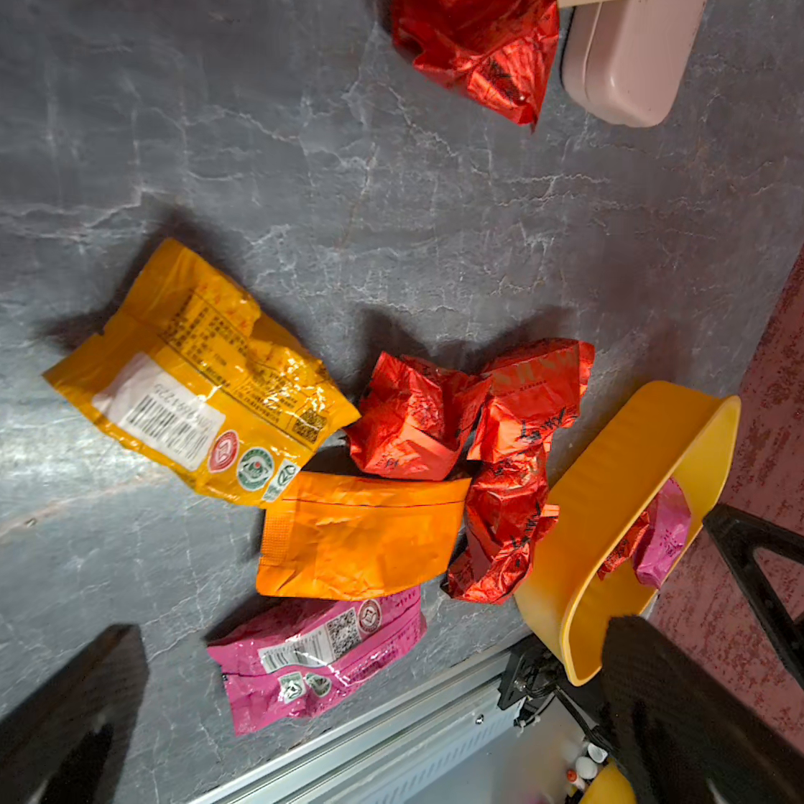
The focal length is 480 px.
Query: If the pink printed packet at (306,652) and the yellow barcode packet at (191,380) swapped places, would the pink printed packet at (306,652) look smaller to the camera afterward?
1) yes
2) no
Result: 2
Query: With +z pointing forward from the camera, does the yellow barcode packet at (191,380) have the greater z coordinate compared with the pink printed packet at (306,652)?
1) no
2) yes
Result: 1
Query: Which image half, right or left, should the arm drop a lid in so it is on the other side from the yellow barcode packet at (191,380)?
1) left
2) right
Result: 2
